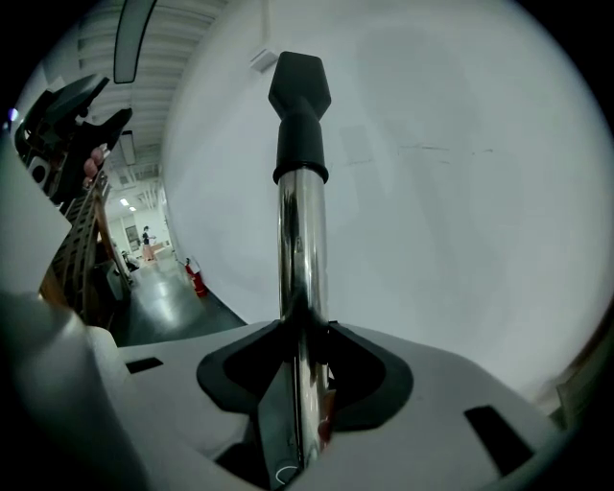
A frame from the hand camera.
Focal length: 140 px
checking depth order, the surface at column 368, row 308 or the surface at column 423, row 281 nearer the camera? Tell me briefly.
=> Closer: the surface at column 423, row 281
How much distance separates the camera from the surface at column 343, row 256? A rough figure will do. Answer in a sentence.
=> The depth is 13 inches.
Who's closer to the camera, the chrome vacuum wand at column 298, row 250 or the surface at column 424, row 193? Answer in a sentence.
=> I'd say the chrome vacuum wand at column 298, row 250.
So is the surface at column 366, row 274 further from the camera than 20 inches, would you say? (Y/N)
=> N
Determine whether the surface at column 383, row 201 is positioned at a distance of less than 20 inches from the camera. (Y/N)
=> Y
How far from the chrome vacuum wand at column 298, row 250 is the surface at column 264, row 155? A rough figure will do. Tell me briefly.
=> Estimated: 16 inches.
